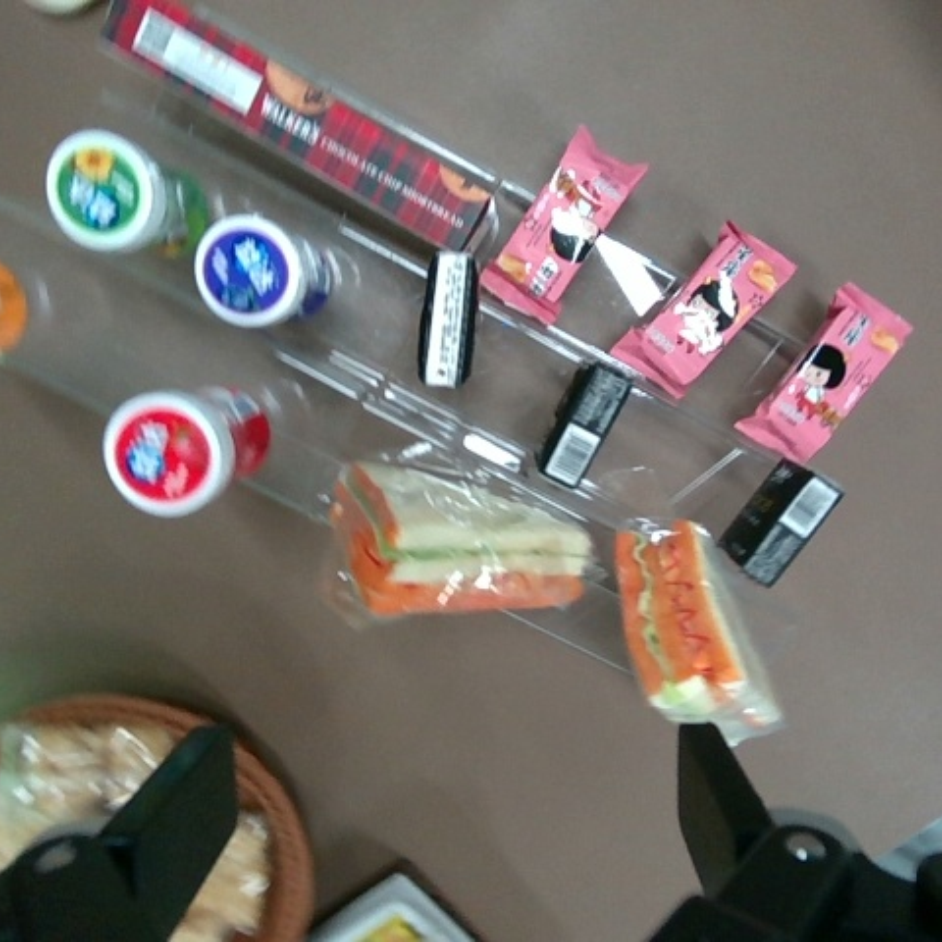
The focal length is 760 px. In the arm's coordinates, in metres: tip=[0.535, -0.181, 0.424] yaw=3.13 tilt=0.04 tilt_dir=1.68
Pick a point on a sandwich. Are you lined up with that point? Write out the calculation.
Sandwich: pixel (434, 544)
Where the gripper would land: (493, 484)
Error right in the image ≈ -0.024 m
Error up in the image ≈ -0.010 m
Image right, in the arm's axes = (cos(yaw), sin(yaw)) = (cos(3.13), sin(3.13)) = (-1.000, 0.012)
Image up, in the arm's axes = (-sin(yaw), cos(yaw)) = (-0.012, -1.000)
Move = error right · image right + error up · image up = -0.024 · (-1.000, 0.012) + (-0.010) · (-0.012, -1.000) = (0.024, 0.010) m
Target = tip + move = (0.535, -0.181) + (0.024, 0.010) = (0.559, -0.171) m
Length of the move = √(0.024² + 0.010²) = 0.026 m
Lined up (within 0.02 m)? 0.026 ≥ 0.02, so no
